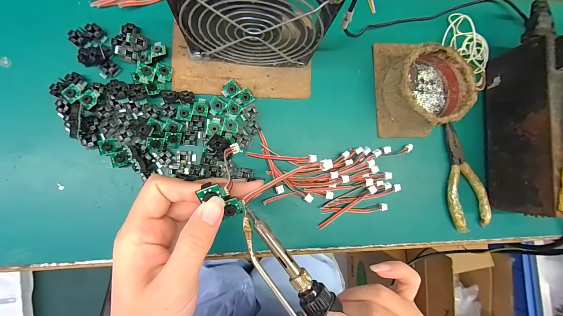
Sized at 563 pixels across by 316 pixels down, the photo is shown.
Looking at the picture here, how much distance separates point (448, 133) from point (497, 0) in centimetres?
18.7

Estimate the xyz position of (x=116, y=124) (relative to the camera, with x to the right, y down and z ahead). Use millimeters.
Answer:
(-158, -32, 239)

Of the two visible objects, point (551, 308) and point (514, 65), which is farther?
point (551, 308)

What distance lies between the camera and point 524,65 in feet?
0.852

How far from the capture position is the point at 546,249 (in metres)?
0.331

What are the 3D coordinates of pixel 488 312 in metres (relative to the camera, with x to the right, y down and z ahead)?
(0.635, 0.473, 0.762)

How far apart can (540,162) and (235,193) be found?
0.965 ft

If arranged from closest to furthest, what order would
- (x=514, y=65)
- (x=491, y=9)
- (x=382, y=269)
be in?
(x=382, y=269) → (x=514, y=65) → (x=491, y=9)

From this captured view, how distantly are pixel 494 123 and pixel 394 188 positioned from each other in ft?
0.468

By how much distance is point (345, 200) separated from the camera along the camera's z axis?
0.889 feet

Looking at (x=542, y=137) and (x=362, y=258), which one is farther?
(x=362, y=258)

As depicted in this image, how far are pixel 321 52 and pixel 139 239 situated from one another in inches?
9.75

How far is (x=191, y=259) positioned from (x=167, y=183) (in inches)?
1.86

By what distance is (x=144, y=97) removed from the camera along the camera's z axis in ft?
0.772

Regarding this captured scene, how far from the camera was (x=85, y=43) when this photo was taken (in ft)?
0.787

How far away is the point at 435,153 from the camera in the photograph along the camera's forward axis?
29.5 centimetres

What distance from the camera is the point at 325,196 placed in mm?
267

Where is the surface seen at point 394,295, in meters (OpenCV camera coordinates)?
(0.082, 0.100, 0.181)

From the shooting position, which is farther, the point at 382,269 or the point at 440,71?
the point at 440,71

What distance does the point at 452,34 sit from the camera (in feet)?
0.989

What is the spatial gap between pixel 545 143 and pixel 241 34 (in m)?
0.303

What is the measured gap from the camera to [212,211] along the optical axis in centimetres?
15.0

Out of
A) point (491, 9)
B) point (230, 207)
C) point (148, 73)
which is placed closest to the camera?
point (230, 207)
